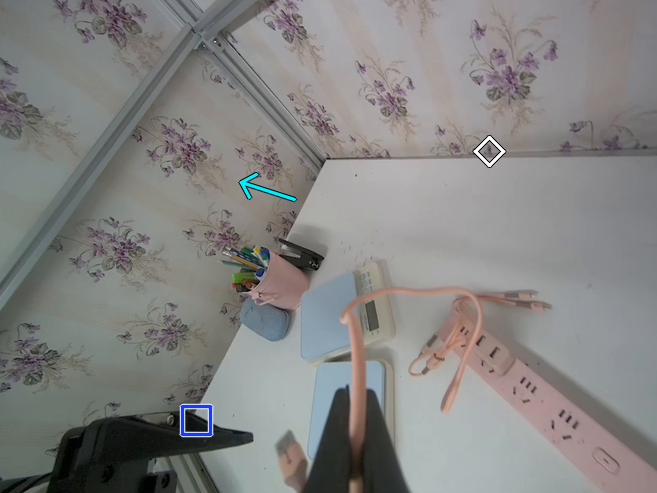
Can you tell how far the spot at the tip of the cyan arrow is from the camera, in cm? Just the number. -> 72.9
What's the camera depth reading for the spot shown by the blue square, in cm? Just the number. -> 23.8
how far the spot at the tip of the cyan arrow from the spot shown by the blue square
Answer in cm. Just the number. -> 57.5
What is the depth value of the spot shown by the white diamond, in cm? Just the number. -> 50.9
